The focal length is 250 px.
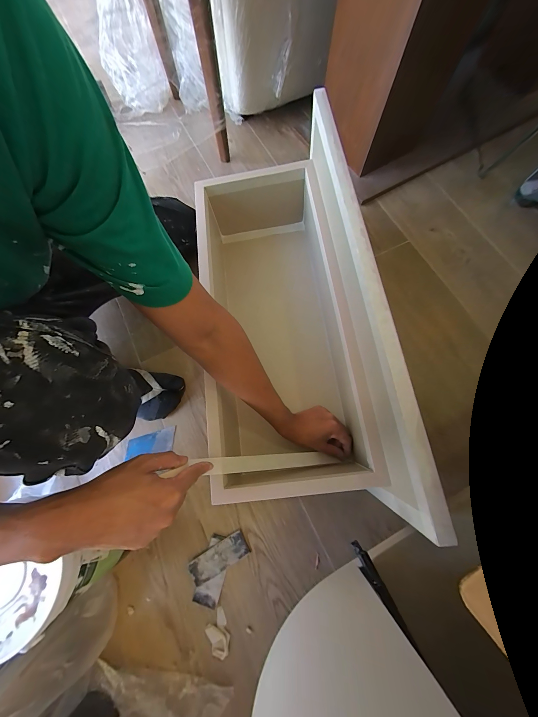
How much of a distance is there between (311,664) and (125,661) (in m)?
0.401

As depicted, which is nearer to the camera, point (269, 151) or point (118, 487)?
point (118, 487)

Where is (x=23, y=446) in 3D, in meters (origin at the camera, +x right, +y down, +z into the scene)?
(-0.170, 0.061, 0.175)

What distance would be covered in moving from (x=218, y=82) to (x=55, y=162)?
744mm

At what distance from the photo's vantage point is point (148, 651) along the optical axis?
1.517ft

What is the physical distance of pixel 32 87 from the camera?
12.9 centimetres

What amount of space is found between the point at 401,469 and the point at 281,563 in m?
0.326

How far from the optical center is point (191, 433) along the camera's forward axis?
22.84 inches

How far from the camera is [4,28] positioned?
116 millimetres

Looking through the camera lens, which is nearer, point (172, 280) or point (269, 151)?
point (172, 280)

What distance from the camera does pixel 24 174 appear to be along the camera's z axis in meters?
0.149

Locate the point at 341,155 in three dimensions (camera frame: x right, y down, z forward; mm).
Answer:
(120, -334, 418)

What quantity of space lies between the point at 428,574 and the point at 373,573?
3.82 inches

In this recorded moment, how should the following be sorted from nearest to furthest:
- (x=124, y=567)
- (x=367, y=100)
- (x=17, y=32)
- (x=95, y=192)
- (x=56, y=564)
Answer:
(x=17, y=32), (x=95, y=192), (x=56, y=564), (x=124, y=567), (x=367, y=100)

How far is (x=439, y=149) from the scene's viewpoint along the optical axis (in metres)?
0.828

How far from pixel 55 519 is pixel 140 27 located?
1224mm

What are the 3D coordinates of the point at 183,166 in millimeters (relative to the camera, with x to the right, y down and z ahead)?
(-269, -606, 799)

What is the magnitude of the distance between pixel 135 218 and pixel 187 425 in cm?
47.0

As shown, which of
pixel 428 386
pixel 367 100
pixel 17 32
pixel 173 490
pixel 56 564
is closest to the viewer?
pixel 17 32

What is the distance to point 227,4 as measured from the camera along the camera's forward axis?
584 mm

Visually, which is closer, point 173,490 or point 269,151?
point 173,490

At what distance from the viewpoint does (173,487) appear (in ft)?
0.939

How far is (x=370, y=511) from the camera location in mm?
513
